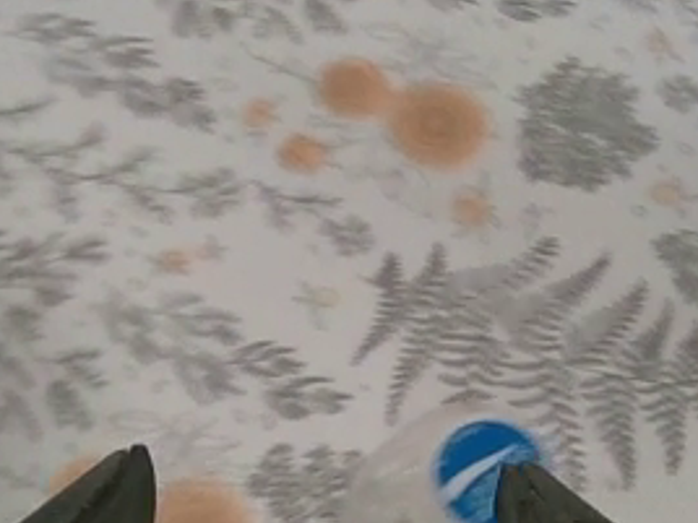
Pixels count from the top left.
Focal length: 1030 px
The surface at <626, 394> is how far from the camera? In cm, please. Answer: Around 38.3 cm
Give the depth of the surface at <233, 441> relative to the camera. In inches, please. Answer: Around 15.1 in
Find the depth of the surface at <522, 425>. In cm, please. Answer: Around 38.0 cm
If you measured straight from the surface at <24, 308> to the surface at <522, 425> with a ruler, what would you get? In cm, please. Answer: Around 20.2 cm
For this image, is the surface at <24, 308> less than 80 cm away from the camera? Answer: Yes
